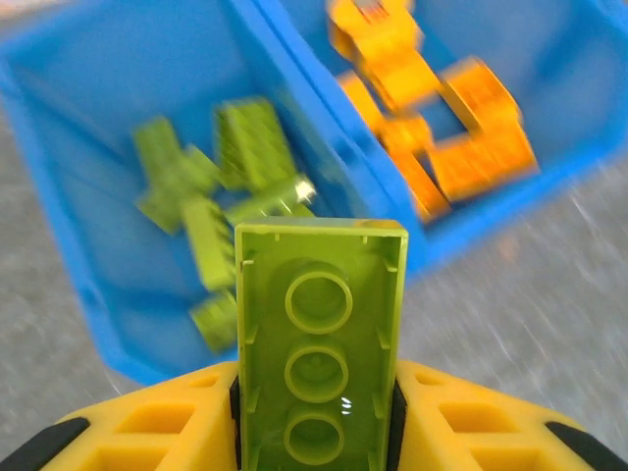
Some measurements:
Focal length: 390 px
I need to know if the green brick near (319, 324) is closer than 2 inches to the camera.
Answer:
no
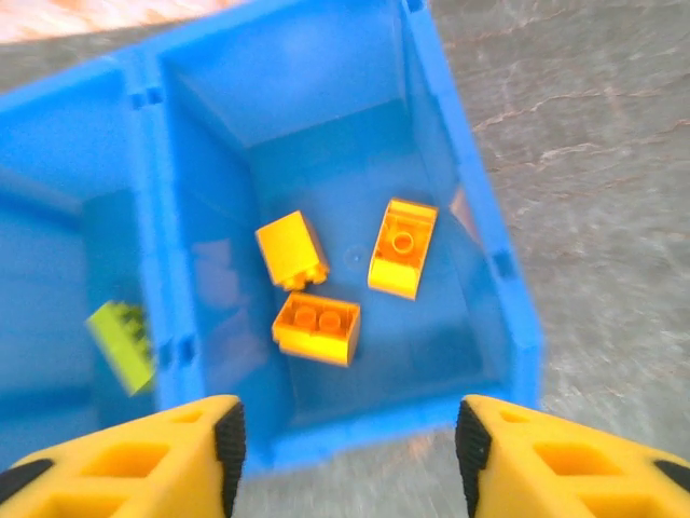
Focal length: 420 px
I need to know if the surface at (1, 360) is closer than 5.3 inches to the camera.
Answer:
no
